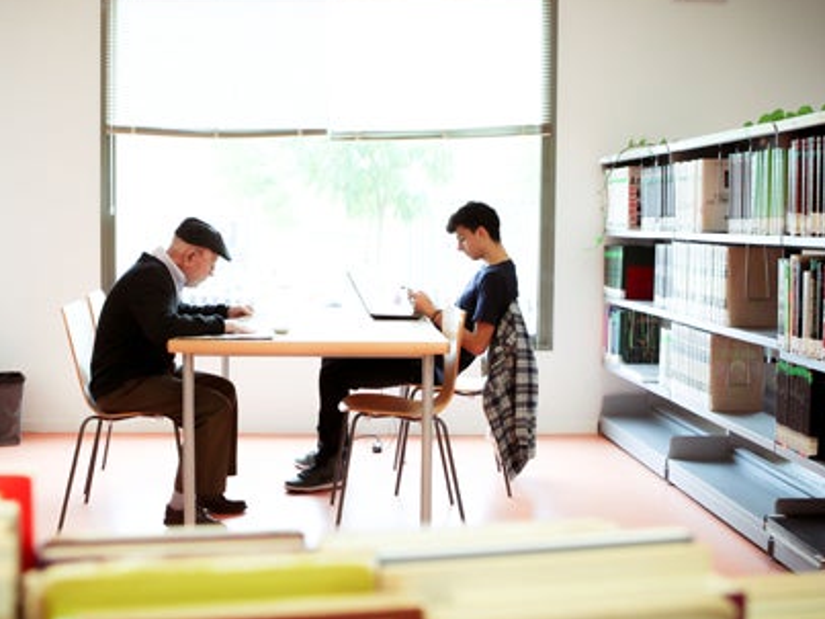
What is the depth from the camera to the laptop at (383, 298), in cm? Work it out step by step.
Opposite edges: (347, 271), (420, 316)
Actual span across the line of sight ≈ 37.7 cm
Span in the image = √((420 - 347)² + (316 - 271)²) = 86 px
Focal length ≈ 1220 px
Depth = focal length · actual span / span in the image = 1220 · 37.7 / 86 = 534.8 cm
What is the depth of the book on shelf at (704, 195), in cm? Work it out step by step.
Opposite edges: (700, 158), (700, 232)
Actual span across the line of sight ≈ 31.6 cm
Span in the image = 232 - 158 = 74 px
Depth = focal length · actual span / span in the image = 1220 · 31.6 / 74 = 521.0 cm
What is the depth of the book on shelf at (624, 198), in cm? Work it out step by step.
Opposite edges: (622, 166), (622, 230)
Actual span across the line of sight ≈ 33.1 cm
Span in the image = 230 - 166 = 64 px
Depth = focal length · actual span / span in the image = 1220 · 33.1 / 64 = 631.0 cm
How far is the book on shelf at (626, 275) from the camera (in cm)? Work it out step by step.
Opposite edges: (629, 243), (629, 299)
Actual span across the line of sight ≈ 29.1 cm
Span in the image = 299 - 243 = 56 px
Depth = focal length · actual span / span in the image = 1220 · 29.1 / 56 = 634.0 cm
